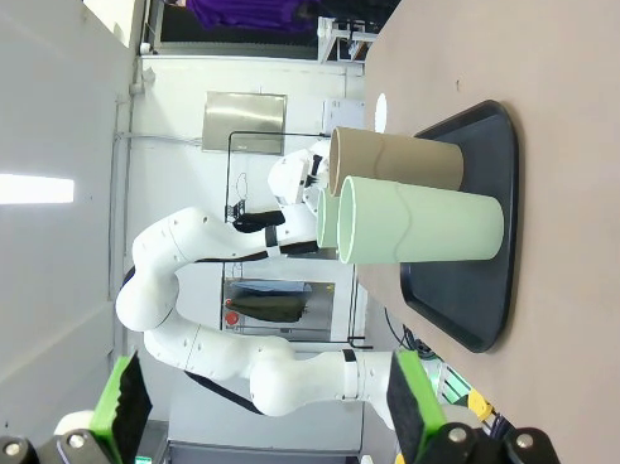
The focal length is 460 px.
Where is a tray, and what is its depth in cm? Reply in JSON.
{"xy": [461, 295], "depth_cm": 50.0}
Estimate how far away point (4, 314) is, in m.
2.416
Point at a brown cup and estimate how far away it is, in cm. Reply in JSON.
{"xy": [411, 160], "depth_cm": 50.7}
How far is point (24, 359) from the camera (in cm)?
262.2
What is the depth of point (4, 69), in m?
2.276
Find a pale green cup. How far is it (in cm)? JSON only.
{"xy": [394, 222], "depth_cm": 40.2}
